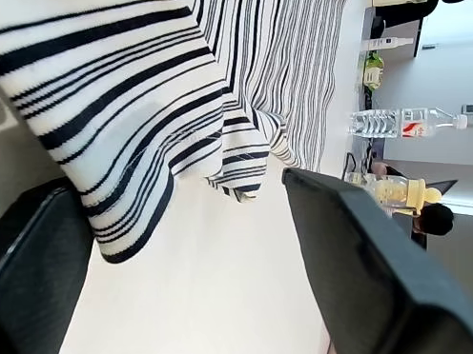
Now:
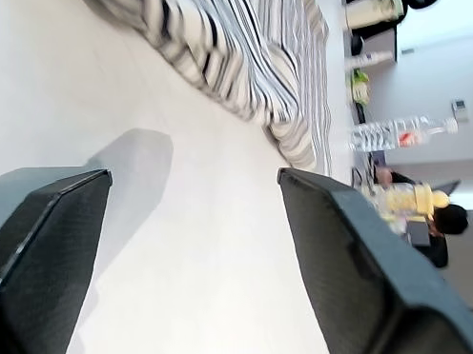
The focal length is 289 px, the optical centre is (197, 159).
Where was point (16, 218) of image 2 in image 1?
on the gripper
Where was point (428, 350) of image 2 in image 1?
on the gripper
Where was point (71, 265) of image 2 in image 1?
on the gripper
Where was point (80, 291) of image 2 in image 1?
on the gripper
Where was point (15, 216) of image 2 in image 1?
on the gripper
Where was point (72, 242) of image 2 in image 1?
on the gripper
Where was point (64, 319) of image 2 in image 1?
on the gripper
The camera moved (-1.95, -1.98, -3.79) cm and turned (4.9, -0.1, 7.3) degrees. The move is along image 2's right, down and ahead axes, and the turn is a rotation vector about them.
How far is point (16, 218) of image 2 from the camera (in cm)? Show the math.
Same point in image 1: it moves with the camera, so can't triangulate
Estimated depth ≈ 6.5 cm
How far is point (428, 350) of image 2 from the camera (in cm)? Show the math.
Same point in image 1: it moves with the camera, so can't triangulate
Estimated depth ≈ 4.8 cm
